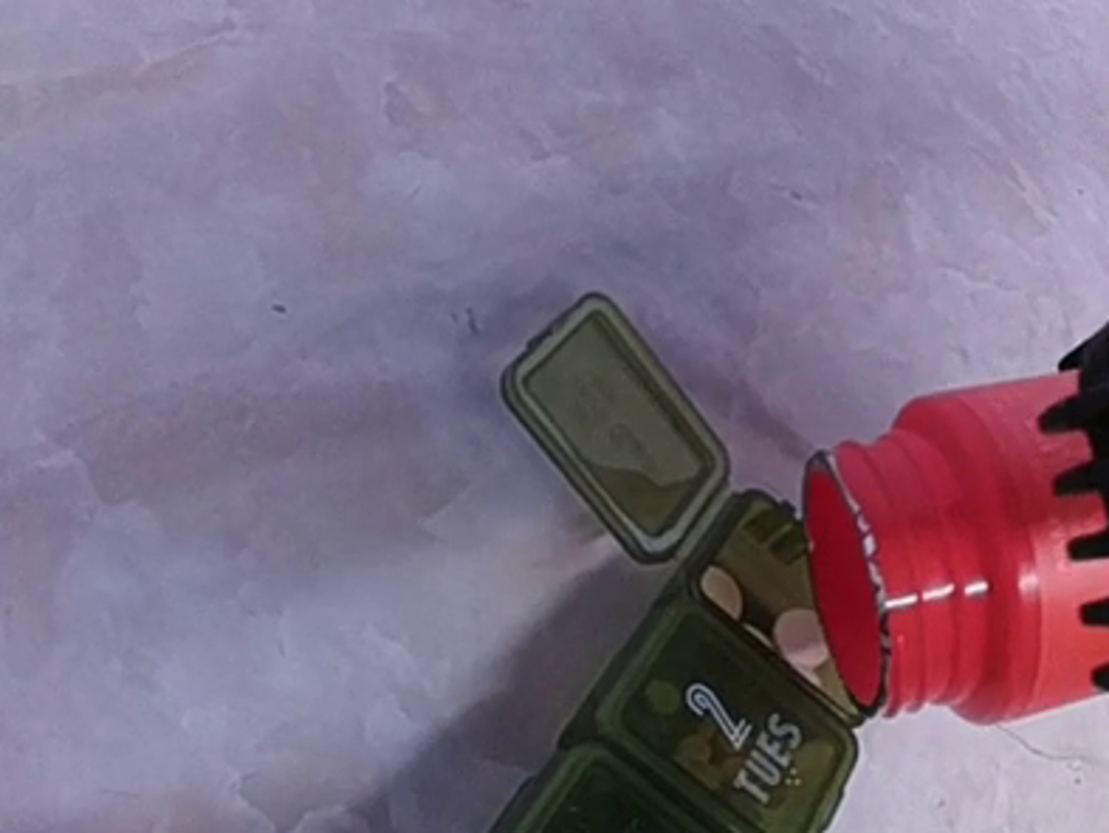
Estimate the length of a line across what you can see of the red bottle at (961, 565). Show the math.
Actual size ~ 4.9 cm
Edge pixels: (927, 399), (995, 722)
Size in pixels = sqrt((995 - 927)**2 + (722 - 399)**2) = 330 px
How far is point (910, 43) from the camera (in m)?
0.33
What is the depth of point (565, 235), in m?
0.21
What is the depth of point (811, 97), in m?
0.28
